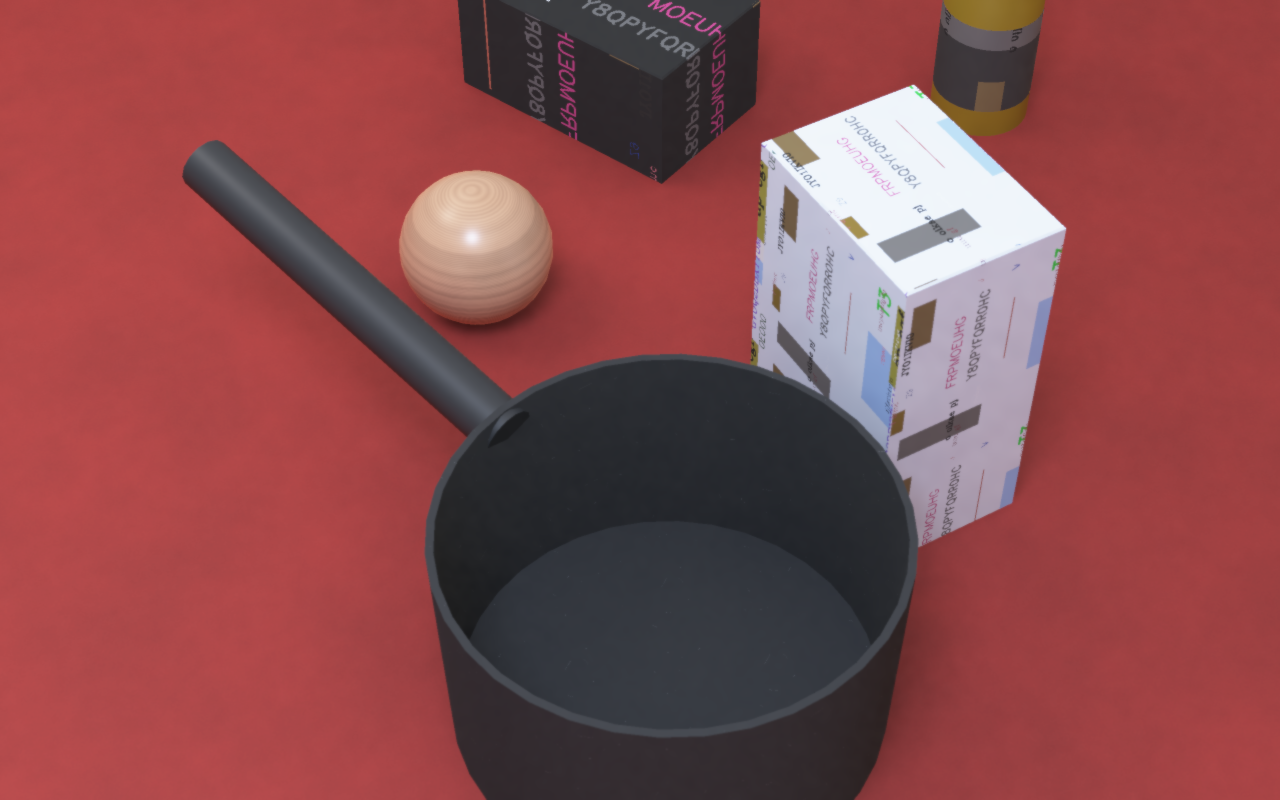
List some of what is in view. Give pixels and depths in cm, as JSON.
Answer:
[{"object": "ball", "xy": [476, 247], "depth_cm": 87.2}]

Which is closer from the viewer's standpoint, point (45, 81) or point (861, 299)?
point (861, 299)

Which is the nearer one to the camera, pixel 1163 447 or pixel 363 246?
pixel 1163 447

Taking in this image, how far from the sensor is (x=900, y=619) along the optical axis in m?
0.69

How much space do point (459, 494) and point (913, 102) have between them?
0.23 metres

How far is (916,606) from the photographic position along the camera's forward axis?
81.3cm

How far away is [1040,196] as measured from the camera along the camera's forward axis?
0.98 metres

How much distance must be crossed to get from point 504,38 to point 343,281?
25.2cm

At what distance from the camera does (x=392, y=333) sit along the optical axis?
772 mm

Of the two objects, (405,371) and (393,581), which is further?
(393,581)

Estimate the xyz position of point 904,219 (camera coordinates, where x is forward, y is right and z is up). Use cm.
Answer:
(74.0, 9.4, 6.4)

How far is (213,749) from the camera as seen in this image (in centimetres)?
76.9

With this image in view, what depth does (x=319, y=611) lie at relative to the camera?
81.2 cm

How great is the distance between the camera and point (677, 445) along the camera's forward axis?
2.644ft

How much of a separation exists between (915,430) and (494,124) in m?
0.33

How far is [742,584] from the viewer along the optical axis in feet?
2.68

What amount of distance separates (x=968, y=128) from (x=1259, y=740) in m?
0.35

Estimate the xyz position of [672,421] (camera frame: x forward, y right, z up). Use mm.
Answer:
(796, 12, -8)
